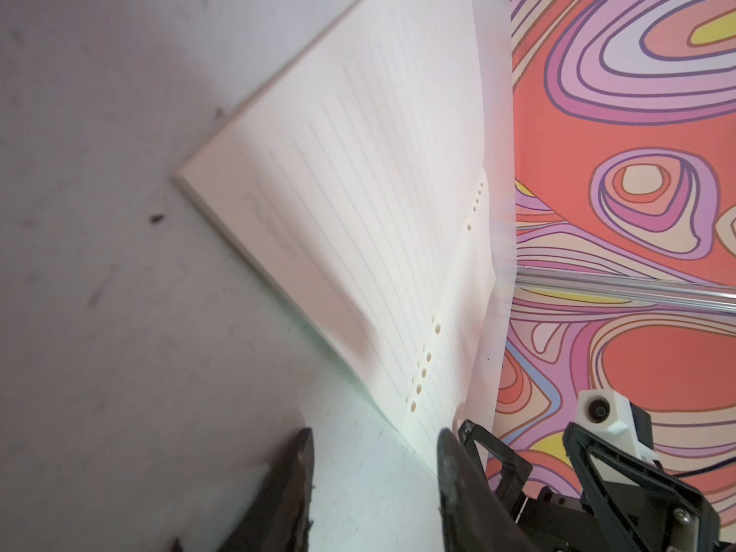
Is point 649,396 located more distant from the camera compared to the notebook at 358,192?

yes

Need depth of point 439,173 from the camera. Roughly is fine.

0.17 m or so.

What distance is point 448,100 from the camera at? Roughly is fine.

0.17 m or so.

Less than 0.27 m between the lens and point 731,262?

no

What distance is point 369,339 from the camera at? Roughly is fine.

Roughly 0.12 m from the viewpoint.

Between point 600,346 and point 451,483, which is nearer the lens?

Point 451,483 is closest.

